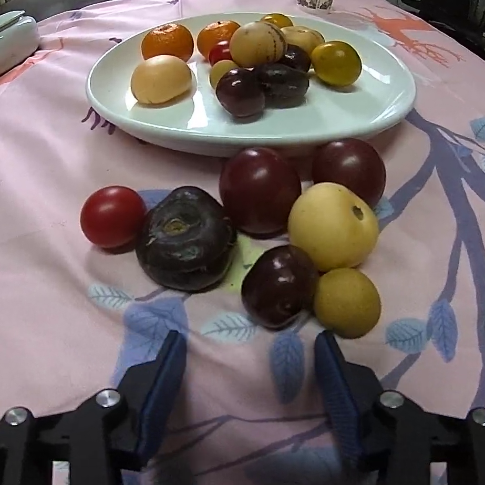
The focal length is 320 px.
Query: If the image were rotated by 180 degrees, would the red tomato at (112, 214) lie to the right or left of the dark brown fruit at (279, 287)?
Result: Right
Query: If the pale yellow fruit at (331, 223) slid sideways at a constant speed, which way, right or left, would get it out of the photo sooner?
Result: Right
